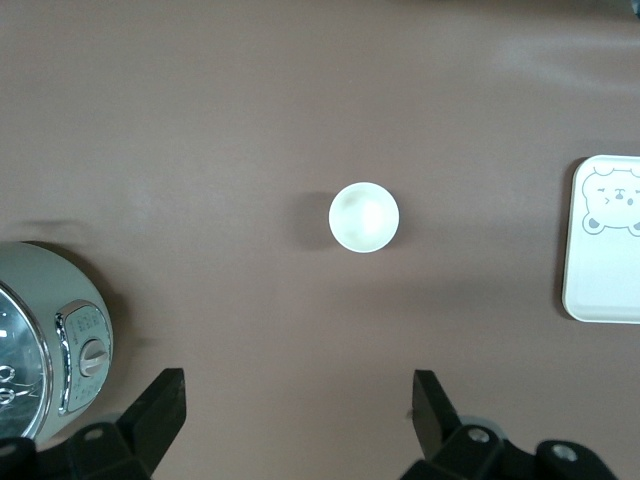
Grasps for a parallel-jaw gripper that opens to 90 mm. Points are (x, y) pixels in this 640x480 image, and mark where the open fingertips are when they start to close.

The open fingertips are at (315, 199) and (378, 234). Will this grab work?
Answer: No

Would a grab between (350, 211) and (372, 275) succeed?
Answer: No

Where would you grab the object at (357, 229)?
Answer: [[326, 233], [398, 231]]

